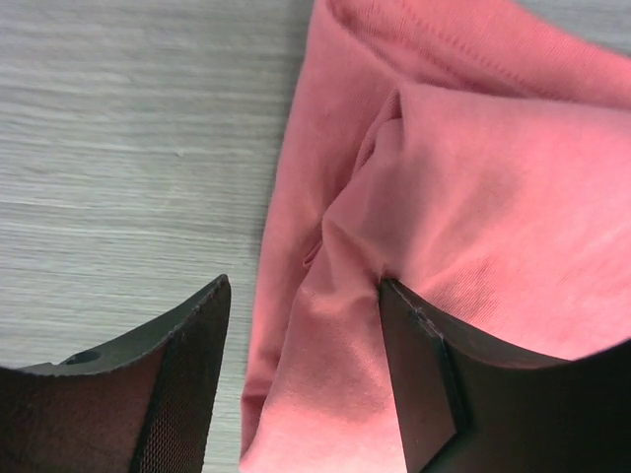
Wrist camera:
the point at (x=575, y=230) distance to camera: 0.137 m
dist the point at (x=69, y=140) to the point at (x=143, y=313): 0.082 m
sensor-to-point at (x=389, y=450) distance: 0.158 m
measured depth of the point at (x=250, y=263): 0.170 m
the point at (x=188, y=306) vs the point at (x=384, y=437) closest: the point at (x=188, y=306)
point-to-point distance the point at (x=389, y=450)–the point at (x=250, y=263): 0.097 m
